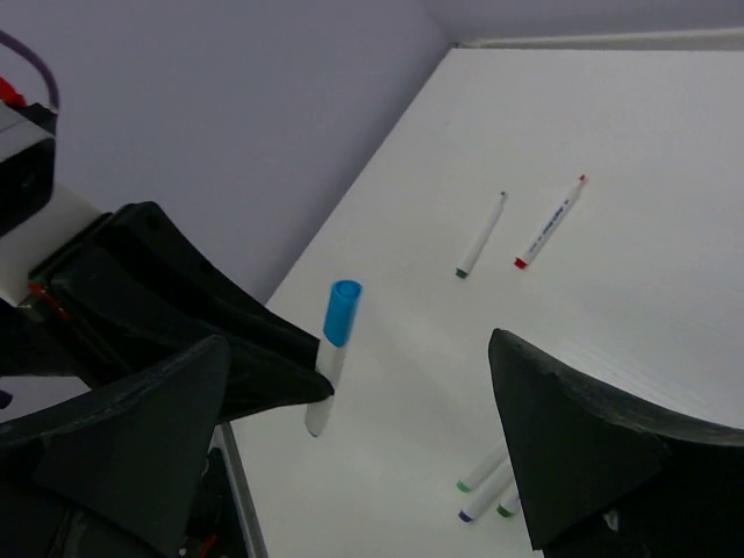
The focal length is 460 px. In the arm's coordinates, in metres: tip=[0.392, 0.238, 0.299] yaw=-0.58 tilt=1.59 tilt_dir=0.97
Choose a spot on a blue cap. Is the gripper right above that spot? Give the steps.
Blue cap: pixel (344, 291)
Where the gripper would land: (631, 511)
Offset right in the image ≈ -0.015 m
Offset up in the image ≈ 0.034 m
Image right, in the arm's axes = (cos(yaw), sin(yaw)) = (cos(-0.58), sin(-0.58)) = (0.836, -0.548)
Image up, in the arm's axes = (-sin(yaw), cos(yaw)) = (0.548, 0.836)
Move = offset right × image right + offset up × image up = -0.015 × (0.836, -0.548) + 0.034 × (0.548, 0.836) = (0.006, 0.037) m
New position = tip + move = (0.392, 0.238) + (0.006, 0.037) = (0.398, 0.275) m
Length of the move = √(0.006² + 0.037²) = 0.037 m
Lined up (within 0.02 m)? 0.037 ≥ 0.02, so no
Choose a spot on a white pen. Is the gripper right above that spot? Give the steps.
White pen: pixel (546, 231)
Where the gripper would land: (631, 511)
Offset right in the image ≈ 0.014 m (as if seen from straight overhead; perspective puts the point's pixel left of the landing spot)
Offset up in the image ≈ 0.252 m
Image right, in the arm's axes = (cos(yaw), sin(yaw)) = (cos(-0.58), sin(-0.58)) = (0.836, -0.548)
Image up, in the arm's axes = (-sin(yaw), cos(yaw)) = (0.548, 0.836)
Move = offset right × image right + offset up × image up = 0.014 × (0.836, -0.548) + 0.252 × (0.548, 0.836) = (0.150, 0.203) m
New position = tip + move = (0.392, 0.238) + (0.150, 0.203) = (0.542, 0.441) m
Length of the move = √(0.150² + 0.203²) = 0.252 m
Lined up (within 0.02 m)? 0.252 ≥ 0.02, so no
